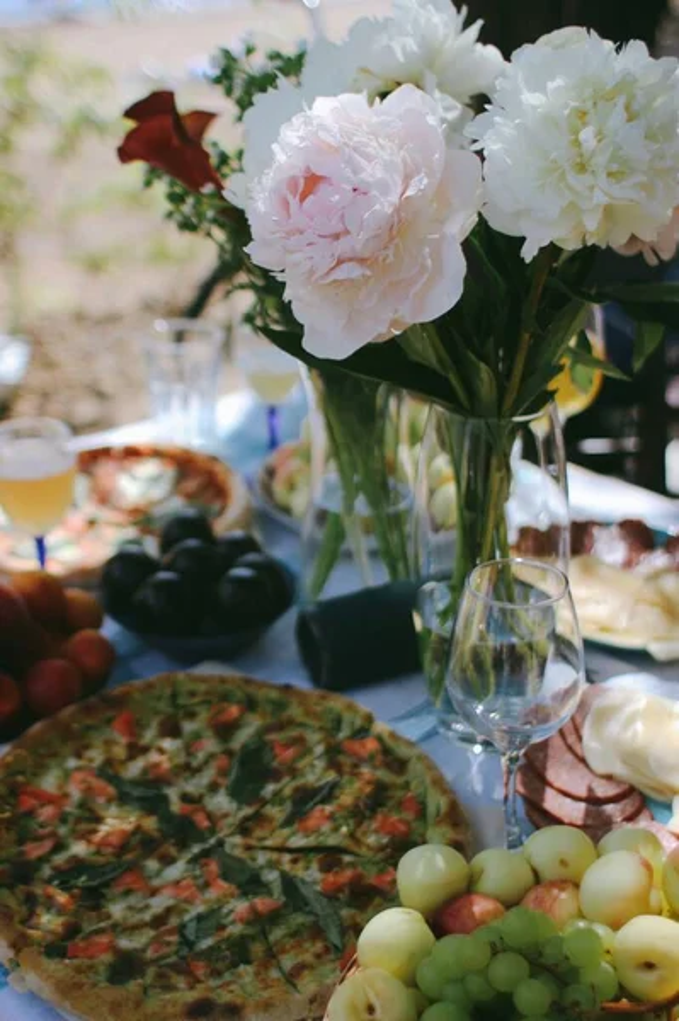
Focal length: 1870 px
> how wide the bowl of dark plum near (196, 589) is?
Approx. 0.15 m.
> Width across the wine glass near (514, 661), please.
Approx. 0.08 m.
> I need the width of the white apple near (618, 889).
Approx. 0.05 m.
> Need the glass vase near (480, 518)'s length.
Approx. 0.23 m.
